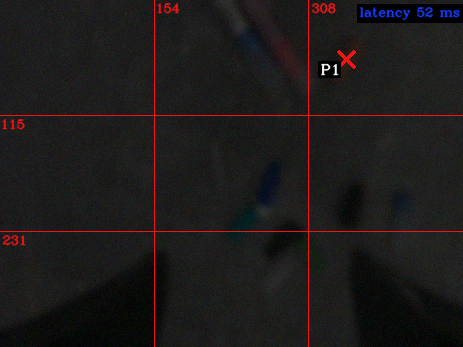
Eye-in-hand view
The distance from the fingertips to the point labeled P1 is 18.0 cm.
